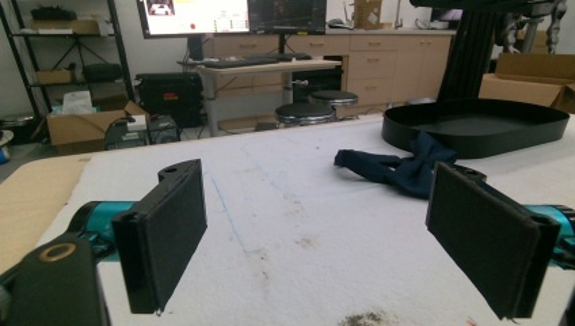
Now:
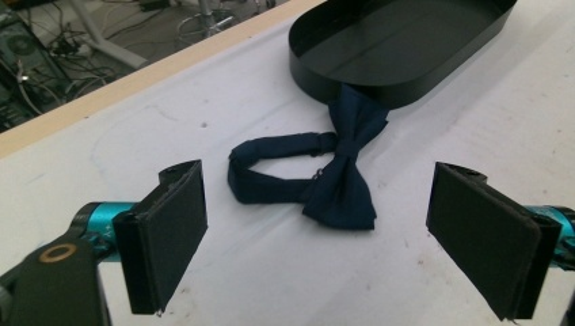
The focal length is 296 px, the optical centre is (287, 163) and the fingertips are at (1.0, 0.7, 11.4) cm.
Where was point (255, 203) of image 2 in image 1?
[352, 178]
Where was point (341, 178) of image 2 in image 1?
[417, 169]
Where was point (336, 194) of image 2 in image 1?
[413, 177]
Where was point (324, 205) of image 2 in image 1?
[404, 180]
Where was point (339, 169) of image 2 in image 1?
[416, 164]
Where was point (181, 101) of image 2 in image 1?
[302, 137]
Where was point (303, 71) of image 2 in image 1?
[391, 126]
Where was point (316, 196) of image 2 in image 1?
[398, 173]
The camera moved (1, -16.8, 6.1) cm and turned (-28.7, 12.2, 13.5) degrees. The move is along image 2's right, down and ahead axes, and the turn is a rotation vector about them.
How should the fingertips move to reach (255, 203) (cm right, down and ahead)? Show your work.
Match in image 1: (352, 178)
Lens distortion: small
Without the rotation = (352, 178) rotated by (28.7, -12.2, -13.5) degrees = (274, 12)
Disparity in y = 12 - 203 = -191 px
Pixels from centre = 12 - 163 = -151 px
Depth = (focal length * move down - pixels from centre * move ahead) / disparity = (296 * (-16.8) - (-151) * 6.1) / (-191) = (-4972.8 - (-921.1)) / (-191) = -4051.7 / (-191) = 21.2 cm
Right of the camera = (x - centre x) * depth / focal length = (255 - 287) * 21.2 / 296 = -2.3 cm
Down from the camera = (y - centre y) * depth / focal length = (203 - 163) * 21.2 / 296 = 2.9 cm
Offset = (right, down, depth) - fingertips = (-2.3, 2.9, 21.2) - (1.0, 0.7, 11.4) = (-3.3, 2.2, 9.8) cm
Between the fingers? no
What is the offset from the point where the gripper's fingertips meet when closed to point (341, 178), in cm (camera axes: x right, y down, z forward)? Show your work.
Match in image 1: (417, 169)
Lens distortion: small
Without the rotation = (417, 169) rotated by (28.7, -12.2, -13.5) degrees = (339, -12)
Disparity in y = -12 - 178 = -190 px
Pixels from centre = -12 - 163 = -175 px
Depth = (focal length * move down - pixels from centre * move ahead) / disparity = (296 * (-16.8) - (-175) * 6.1) / (-190) = (-4972.8 - (-1067.5)) / (-190) = -3905.3 / (-190) = 20.6 cm
Right of the camera = (x - centre x) * depth / focal length = (341 - 287) * 20.6 / 296 = 3.8 cm
Down from the camera = (y - centre y) * depth / focal length = (178 - 163) * 20.6 / 296 = 1.0 cm
Offset = (right, down, depth) - fingertips = (3.8, 1.0, 20.6) - (1.0, 0.7, 11.4) = (2.8, 0.3, 9.2) cm
Between the fingers? no
